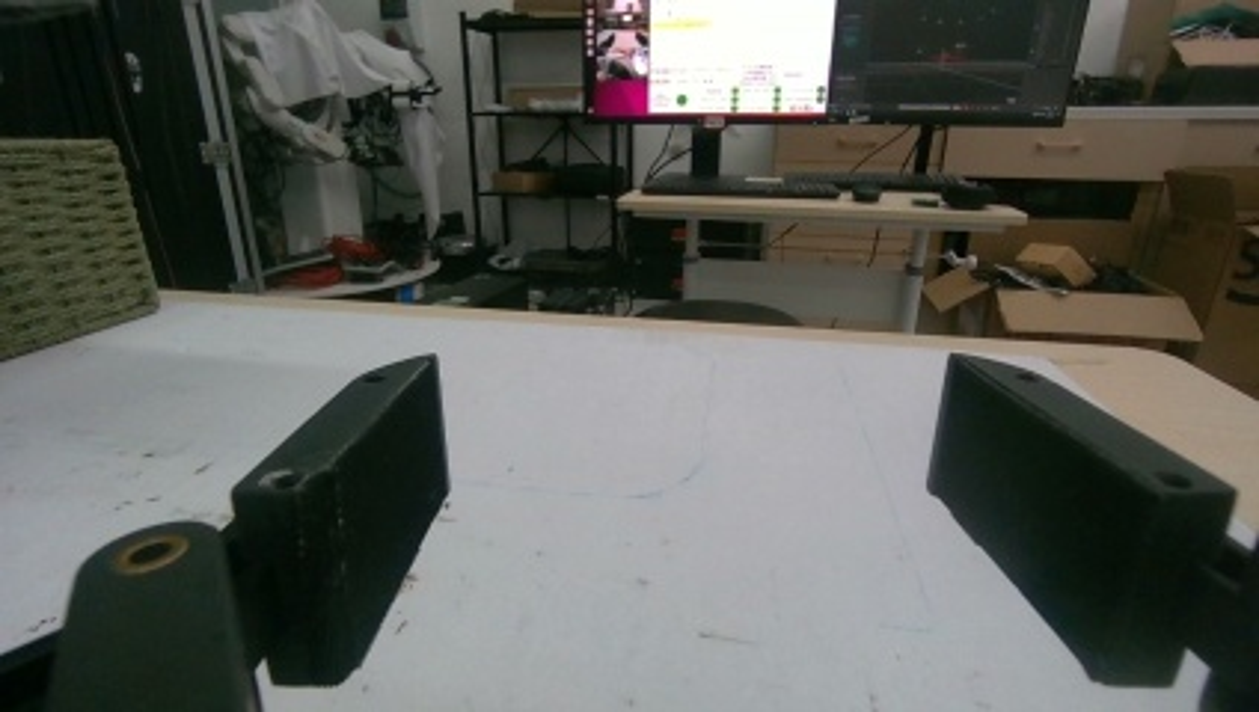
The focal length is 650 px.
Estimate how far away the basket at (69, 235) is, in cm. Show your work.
Actual size ≈ 12.5 cm
Edge pixels: (78, 140), (78, 333)
Size in the image = 333 - 140 = 193 px
Distance from the camera = focal length * actual size / size in the image = 650 * 12.5 / 193 = 42.1 cm
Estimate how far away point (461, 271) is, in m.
3.07
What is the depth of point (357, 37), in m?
2.79
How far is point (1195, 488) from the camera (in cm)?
6.3
